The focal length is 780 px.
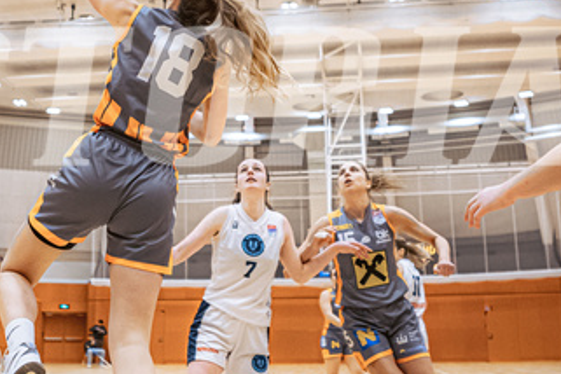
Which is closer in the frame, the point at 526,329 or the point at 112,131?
the point at 112,131

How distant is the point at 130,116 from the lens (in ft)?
8.04

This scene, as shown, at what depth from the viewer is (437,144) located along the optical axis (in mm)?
25176

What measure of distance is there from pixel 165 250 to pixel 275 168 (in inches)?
894

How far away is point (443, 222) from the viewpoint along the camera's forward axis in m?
23.9

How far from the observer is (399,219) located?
496cm

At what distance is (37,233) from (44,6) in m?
14.4

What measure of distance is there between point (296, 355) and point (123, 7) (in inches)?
822

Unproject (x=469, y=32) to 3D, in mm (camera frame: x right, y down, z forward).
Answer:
(4093, -3392, 17214)

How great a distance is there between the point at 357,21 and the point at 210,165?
11.2 m

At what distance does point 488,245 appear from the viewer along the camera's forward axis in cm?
2360

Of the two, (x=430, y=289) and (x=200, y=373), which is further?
(x=430, y=289)

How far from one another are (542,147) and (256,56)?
22.3 meters

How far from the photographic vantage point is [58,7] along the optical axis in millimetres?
15510

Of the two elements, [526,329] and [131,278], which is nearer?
[131,278]

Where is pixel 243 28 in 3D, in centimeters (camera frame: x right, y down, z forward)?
(-12, -54, 261)

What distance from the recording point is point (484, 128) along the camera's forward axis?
80.0 ft

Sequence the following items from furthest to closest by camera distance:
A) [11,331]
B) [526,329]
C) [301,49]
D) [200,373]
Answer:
[526,329] → [301,49] → [200,373] → [11,331]

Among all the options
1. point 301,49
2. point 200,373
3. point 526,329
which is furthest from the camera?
point 526,329

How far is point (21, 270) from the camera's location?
241 cm

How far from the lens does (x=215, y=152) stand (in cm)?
2404

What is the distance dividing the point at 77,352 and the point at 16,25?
40.8ft

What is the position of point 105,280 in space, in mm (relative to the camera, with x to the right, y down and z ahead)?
(-5424, 2884, 24111)
